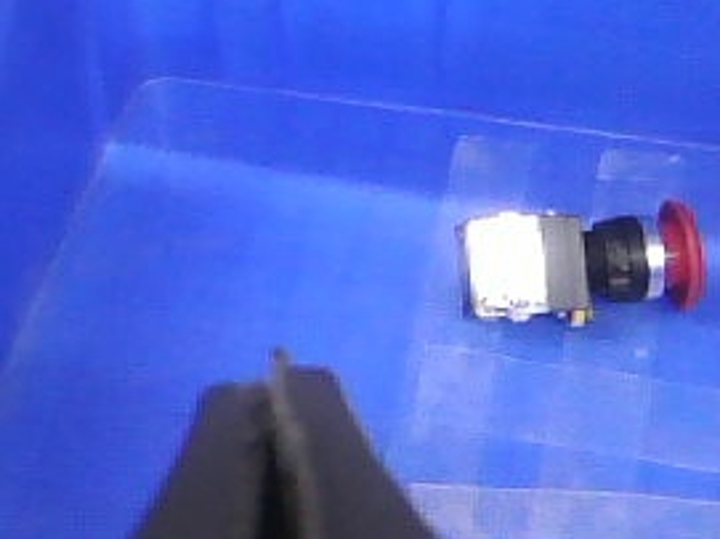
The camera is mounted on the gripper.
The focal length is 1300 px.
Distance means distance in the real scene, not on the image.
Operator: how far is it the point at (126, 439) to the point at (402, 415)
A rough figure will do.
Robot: about 9 cm
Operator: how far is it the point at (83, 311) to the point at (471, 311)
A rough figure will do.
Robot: about 14 cm
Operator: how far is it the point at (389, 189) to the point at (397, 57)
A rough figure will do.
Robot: about 5 cm
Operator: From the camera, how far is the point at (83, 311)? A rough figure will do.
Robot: about 48 cm
